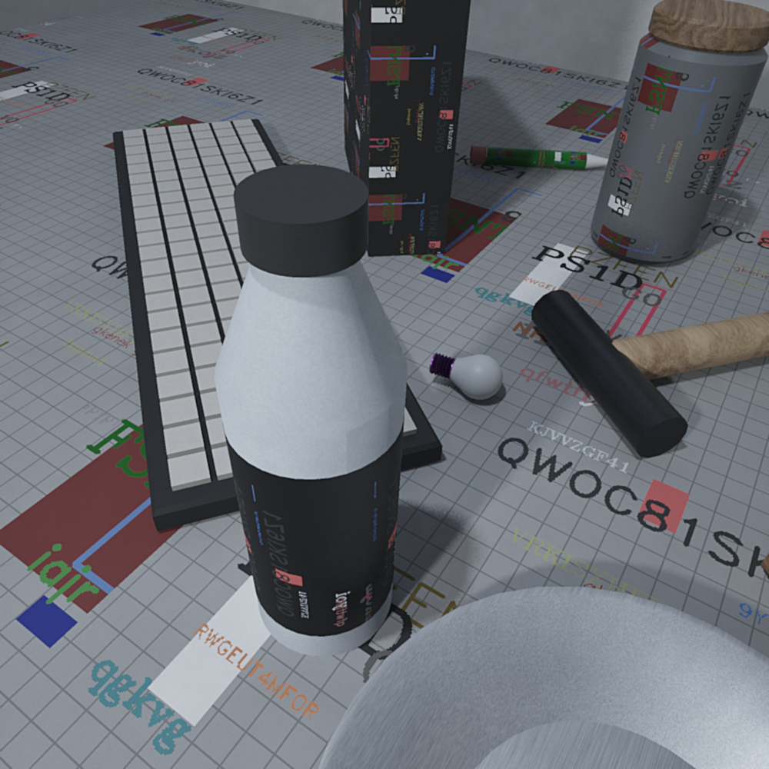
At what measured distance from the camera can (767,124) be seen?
2.195 ft

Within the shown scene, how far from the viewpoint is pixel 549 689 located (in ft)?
0.73

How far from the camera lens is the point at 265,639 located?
0.24 meters

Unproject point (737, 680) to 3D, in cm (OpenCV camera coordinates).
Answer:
(11.8, 9.9, 21.6)

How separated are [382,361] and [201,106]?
1.962 feet

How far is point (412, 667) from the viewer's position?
21.3 cm

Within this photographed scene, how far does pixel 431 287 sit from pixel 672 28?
19.9cm

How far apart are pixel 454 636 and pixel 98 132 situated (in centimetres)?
57.4

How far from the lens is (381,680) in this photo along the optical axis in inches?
8.17

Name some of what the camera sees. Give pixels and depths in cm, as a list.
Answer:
- jar [678, 126]: 38.5 cm
- hammer [647, 356]: 33.8 cm

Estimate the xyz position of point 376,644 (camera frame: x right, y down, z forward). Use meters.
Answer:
(-0.003, 0.097, 0.240)

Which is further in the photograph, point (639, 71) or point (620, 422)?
point (639, 71)

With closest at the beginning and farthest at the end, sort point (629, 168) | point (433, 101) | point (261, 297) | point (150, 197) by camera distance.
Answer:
point (261, 297), point (433, 101), point (629, 168), point (150, 197)

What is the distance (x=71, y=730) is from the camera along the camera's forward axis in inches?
8.48

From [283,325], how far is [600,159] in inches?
19.51

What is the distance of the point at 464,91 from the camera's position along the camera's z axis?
2.355ft

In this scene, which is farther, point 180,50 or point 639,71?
point 180,50

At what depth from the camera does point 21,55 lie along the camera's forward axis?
770 millimetres
